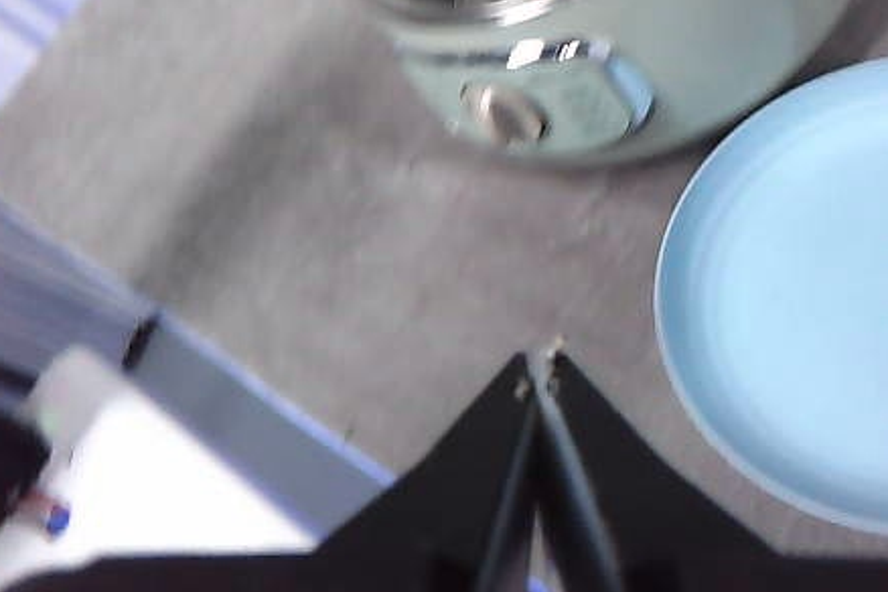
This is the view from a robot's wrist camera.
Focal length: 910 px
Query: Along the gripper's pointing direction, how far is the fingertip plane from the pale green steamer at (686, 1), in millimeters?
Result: Approximately 251 mm
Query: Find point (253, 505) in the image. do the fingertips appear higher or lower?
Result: Higher
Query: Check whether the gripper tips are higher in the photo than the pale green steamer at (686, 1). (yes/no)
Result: No
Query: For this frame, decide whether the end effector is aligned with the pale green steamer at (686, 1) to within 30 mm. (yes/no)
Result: No
